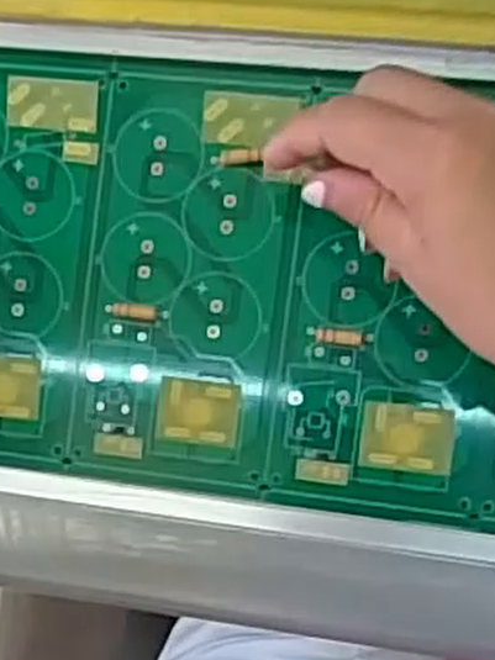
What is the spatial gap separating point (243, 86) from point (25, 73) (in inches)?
3.45

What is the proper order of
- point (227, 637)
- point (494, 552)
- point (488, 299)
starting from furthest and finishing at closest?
point (227, 637)
point (494, 552)
point (488, 299)

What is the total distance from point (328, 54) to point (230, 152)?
0.169 feet

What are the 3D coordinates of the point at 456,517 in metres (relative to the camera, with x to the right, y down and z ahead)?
(0.079, 0.072, 0.378)

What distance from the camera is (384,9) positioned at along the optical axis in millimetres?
390

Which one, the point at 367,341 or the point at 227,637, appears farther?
the point at 227,637

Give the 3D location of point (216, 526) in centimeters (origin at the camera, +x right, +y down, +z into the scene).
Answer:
(-1.2, 7.6, 37.3)

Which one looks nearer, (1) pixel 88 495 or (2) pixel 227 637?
(1) pixel 88 495

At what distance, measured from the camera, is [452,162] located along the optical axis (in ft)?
0.983

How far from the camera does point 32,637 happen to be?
0.666 metres

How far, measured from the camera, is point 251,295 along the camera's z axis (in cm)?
39.1

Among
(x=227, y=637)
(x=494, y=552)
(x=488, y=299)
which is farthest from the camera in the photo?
(x=227, y=637)

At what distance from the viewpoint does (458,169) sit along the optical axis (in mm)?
299

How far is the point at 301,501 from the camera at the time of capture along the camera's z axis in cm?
38.1

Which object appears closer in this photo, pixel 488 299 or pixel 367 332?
pixel 488 299

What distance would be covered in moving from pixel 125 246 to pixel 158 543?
118 millimetres

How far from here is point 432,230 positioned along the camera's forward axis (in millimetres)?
308

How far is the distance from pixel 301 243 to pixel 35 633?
412 mm

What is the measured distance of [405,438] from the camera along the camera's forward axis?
382 mm

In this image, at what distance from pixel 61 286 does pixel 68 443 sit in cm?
6.3

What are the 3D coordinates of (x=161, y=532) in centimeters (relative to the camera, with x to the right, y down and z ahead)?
(-3.3, 7.8, 37.3)

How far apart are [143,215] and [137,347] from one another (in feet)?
0.170

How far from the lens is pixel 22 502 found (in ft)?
1.236
